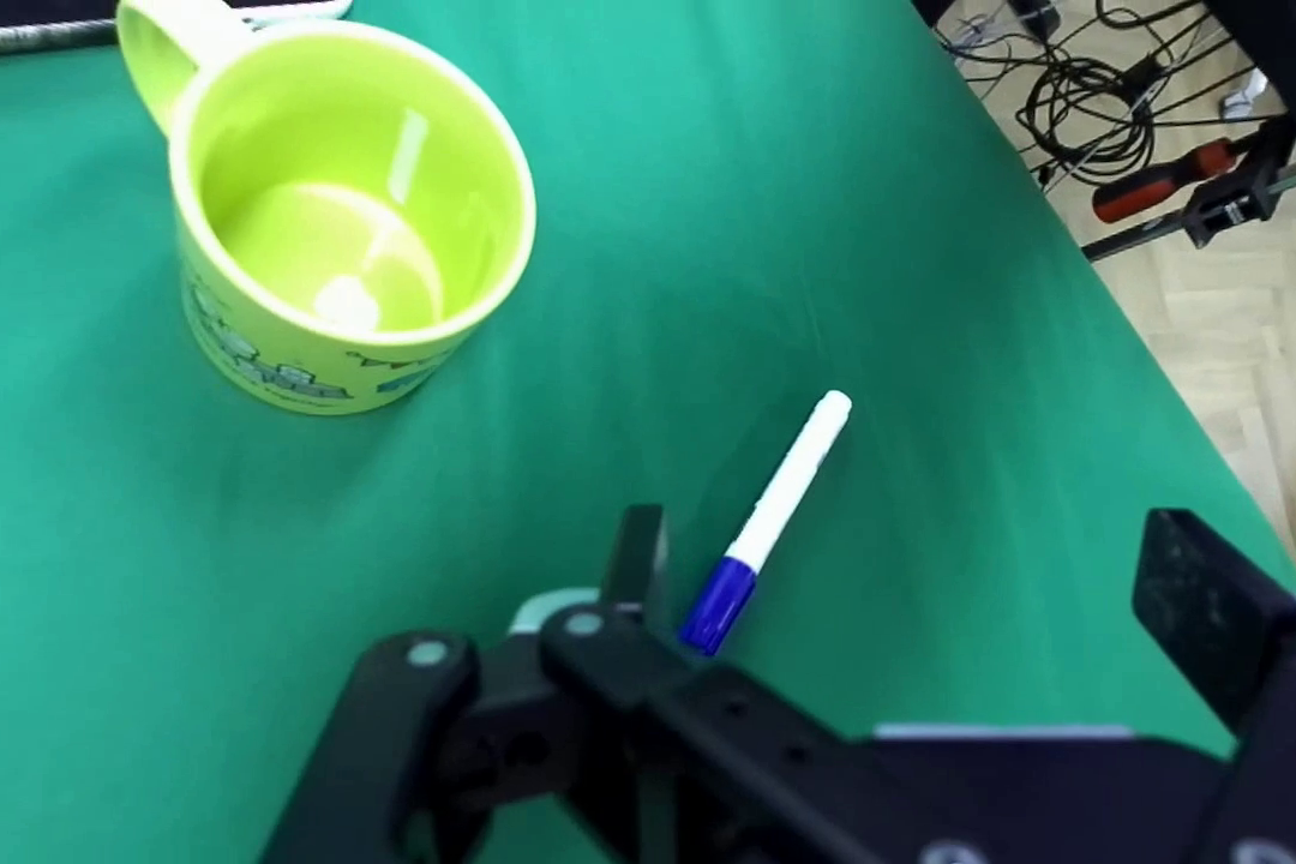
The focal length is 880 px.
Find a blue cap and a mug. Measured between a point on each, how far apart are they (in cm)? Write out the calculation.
Blue cap: at (730, 586), depth ≈ 34.0 cm
Mug: at (346, 157), depth ≈ 28.1 cm
Offset across the image ≈ 19.1 cm
Depth offset = 34.0 - 28.1 = 5.9 cm
Total distance = sqrt(offset across the image^2 + depth offset^2) = sqrt(19.1^2 + 5.9^2) = 20.0 cm
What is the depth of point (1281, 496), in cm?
207.7
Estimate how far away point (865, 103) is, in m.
0.451
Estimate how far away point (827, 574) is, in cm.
38.8
